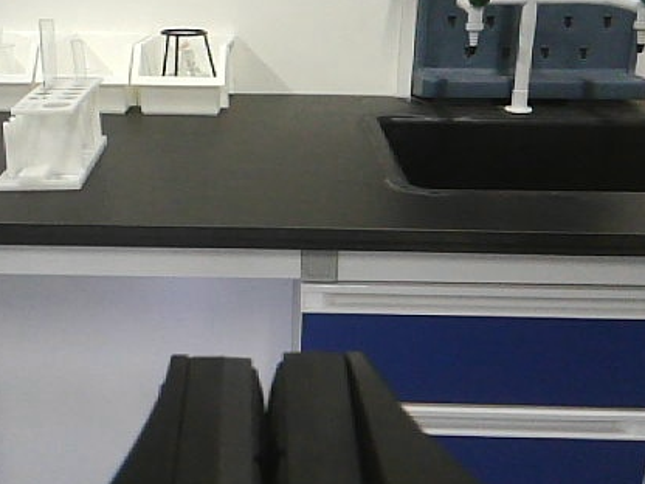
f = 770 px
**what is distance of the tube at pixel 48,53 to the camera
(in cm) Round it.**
It's roughly 101 cm from the lens.

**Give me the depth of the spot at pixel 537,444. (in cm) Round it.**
About 90 cm.

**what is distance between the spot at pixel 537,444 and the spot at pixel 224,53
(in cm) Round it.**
77 cm or so.

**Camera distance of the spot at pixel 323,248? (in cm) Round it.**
Depth: 79 cm.

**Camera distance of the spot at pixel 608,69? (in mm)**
Approximately 1456 mm.

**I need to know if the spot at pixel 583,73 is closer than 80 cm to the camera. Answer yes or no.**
No.

